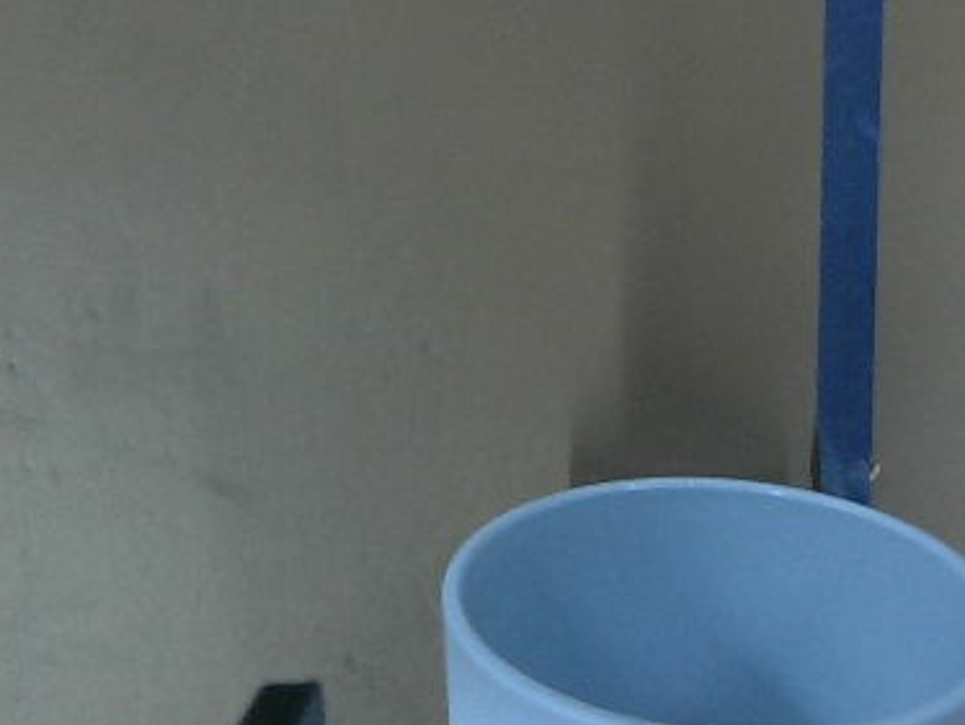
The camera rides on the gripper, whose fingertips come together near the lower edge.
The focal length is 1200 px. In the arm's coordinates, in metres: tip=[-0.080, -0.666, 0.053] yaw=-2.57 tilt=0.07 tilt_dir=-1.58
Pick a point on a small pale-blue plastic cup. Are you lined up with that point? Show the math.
Small pale-blue plastic cup: pixel (716, 679)
Going straight down, the gripper lands at: (687, 697)
Gap right in the picture ≈ 0.009 m
Gap up in the picture ≈ -0.013 m
Picture right, in the arm's axes = (cos(yaw), sin(yaw)) = (cos(-2.57), sin(-2.57)) = (-0.841, -0.541)
Picture up, in the arm's axes = (-sin(yaw), cos(yaw)) = (0.541, -0.841)
Move = gap right · picture right + gap up · picture up = 0.009 · (-0.841, -0.541) + (-0.013) · (0.541, -0.841) = (-0.015, 0.006) m
New position = tip + move = (-0.080, -0.666) + (-0.015, 0.006) = (-0.095, -0.660) m
Length of the move = √((-0.015)² + 0.006²) = 0.016 m
Lined up (within 0.02 m)? 0.016 < 0.02, so yes
